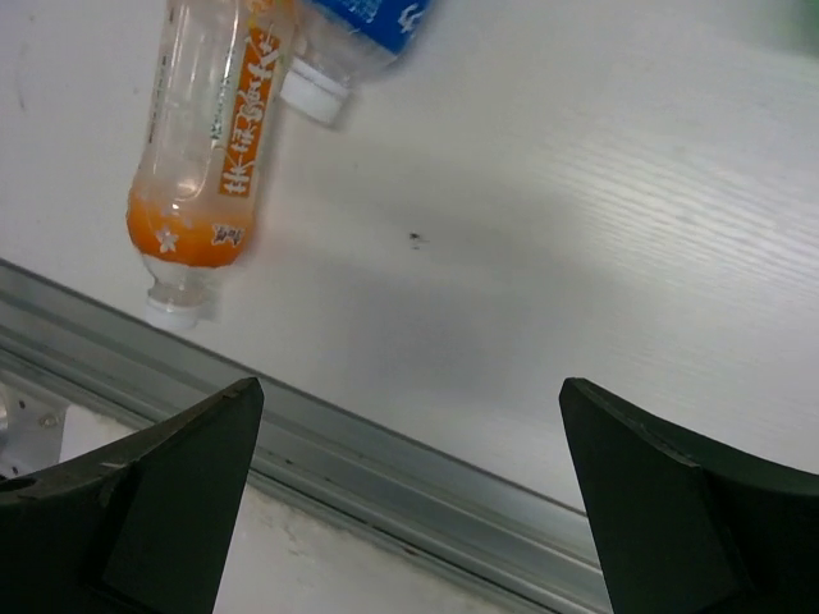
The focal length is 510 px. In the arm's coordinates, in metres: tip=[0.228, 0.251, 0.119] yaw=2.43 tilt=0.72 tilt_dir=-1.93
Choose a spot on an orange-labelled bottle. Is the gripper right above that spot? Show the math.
Orange-labelled bottle: pixel (211, 141)
Spot straight below the gripper: (484, 308)
Error right in the image ≈ -0.130 m
Error up in the image ≈ 0.089 m
Image right, in the arm's axes = (cos(yaw), sin(yaw)) = (cos(2.43), sin(2.43)) = (-0.757, 0.653)
Image up, in the arm's axes = (-sin(yaw), cos(yaw)) = (-0.653, -0.757)
Move = error right * image right + error up * image up = -0.130 * (-0.757, 0.653) + 0.089 * (-0.653, -0.757) = (0.040, -0.152) m
New position = tip + move = (0.228, 0.251) + (0.040, -0.152) = (0.268, 0.099) m
Distance to move = sqrt(0.040^2 + (-0.152)^2) = 0.157 m
Lined up (within 0.02 m)? 0.157 >= 0.02, so no
